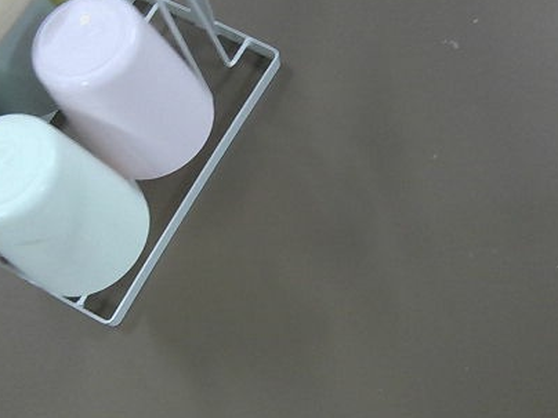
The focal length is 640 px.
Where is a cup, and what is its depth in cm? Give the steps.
Pixel: (131, 98)
Opposite edges: (55, 9), (186, 163)
Span in pixels = √((186 - 55)² + (163 - 9)²) = 202 px
Actual span ≈ 10.1 cm
Distance = focal length × actual span / span in pixels = 640 × 10.1 / 202 = 32.0 cm
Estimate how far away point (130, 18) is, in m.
0.304
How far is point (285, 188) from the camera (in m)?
0.444
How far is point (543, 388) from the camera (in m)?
0.394
